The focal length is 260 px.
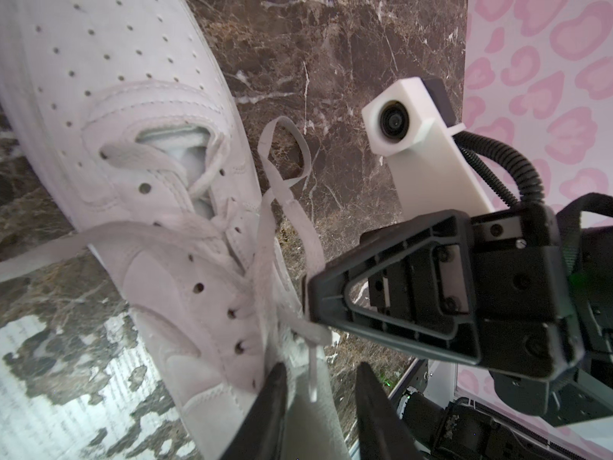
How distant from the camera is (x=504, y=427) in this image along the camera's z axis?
1.109ft

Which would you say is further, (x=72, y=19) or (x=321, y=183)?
(x=321, y=183)

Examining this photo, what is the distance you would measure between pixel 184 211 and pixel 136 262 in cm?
2.7

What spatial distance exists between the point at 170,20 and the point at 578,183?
642mm

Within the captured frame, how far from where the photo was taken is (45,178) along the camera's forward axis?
0.107m

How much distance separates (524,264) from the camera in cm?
10.5

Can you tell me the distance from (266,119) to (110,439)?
22.3 cm

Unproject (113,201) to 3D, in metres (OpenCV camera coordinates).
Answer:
(-0.069, -0.009, 0.097)

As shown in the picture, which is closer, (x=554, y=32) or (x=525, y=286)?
(x=525, y=286)

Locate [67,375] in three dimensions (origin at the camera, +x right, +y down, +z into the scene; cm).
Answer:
(-12.8, 7.3, 14.6)

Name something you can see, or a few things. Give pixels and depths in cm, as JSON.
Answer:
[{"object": "shoe", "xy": [121, 167], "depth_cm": 9.4}]

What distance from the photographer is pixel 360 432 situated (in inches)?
3.32

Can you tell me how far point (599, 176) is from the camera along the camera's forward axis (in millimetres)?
419

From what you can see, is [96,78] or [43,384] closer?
[96,78]

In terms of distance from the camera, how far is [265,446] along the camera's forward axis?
2.45 inches

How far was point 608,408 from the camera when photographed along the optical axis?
0.502 ft

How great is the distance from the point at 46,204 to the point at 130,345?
3.37 inches

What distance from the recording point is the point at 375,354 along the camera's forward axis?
0.375 m
